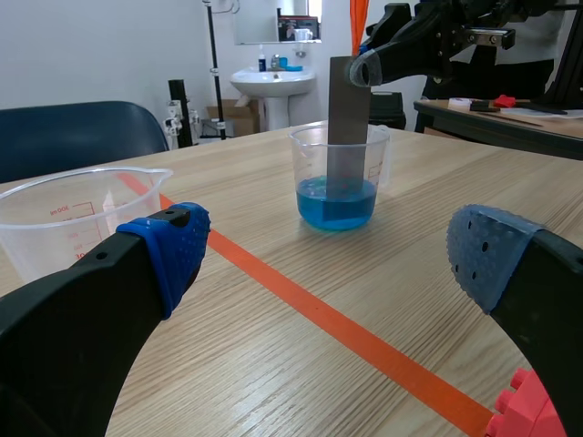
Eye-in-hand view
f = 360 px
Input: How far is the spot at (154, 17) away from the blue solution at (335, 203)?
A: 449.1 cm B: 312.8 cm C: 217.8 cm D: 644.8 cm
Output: C
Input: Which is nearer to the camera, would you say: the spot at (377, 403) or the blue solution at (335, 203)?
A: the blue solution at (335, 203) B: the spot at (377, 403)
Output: B
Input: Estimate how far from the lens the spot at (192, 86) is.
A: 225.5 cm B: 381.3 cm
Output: A
